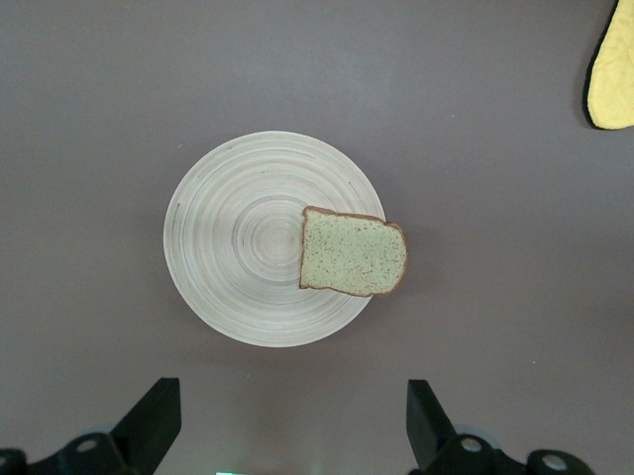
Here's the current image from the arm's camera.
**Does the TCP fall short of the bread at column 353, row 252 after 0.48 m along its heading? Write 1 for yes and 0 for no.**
0

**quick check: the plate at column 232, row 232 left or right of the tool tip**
left

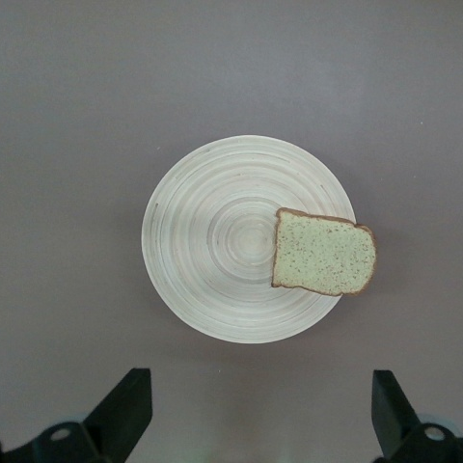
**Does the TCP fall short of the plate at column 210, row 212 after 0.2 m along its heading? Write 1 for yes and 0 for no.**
1

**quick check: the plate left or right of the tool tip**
left

